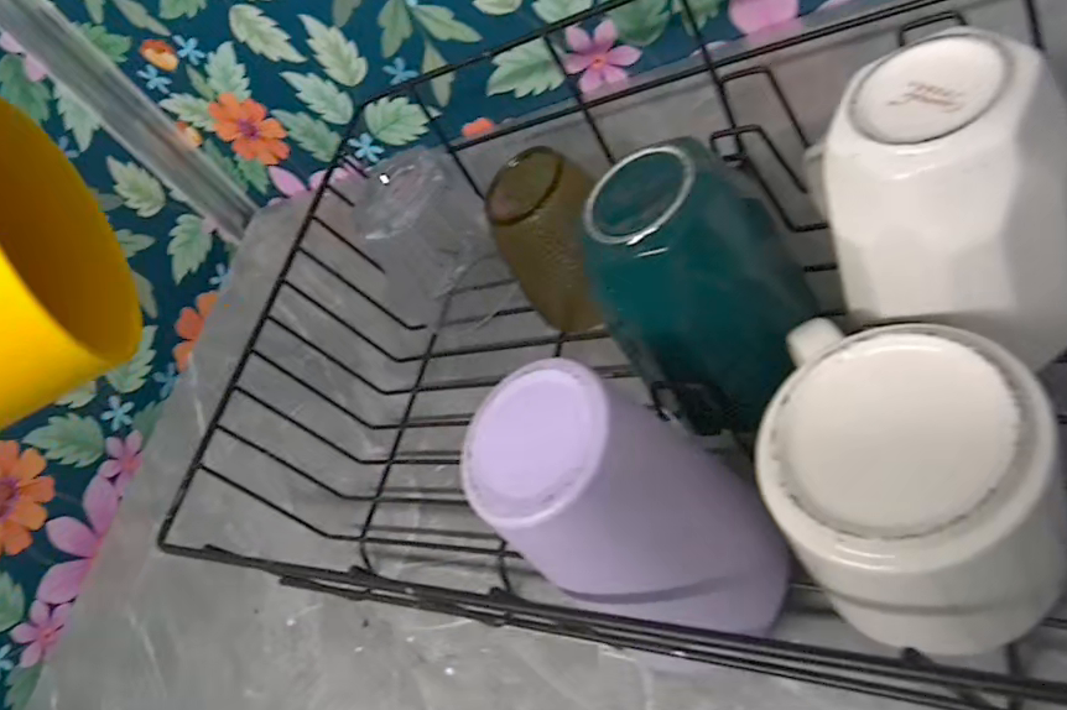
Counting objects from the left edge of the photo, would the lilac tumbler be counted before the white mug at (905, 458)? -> yes
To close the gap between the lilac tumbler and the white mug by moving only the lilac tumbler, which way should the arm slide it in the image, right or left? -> right
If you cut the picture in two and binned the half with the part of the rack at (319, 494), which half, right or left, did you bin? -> left
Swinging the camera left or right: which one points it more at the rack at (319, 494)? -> left
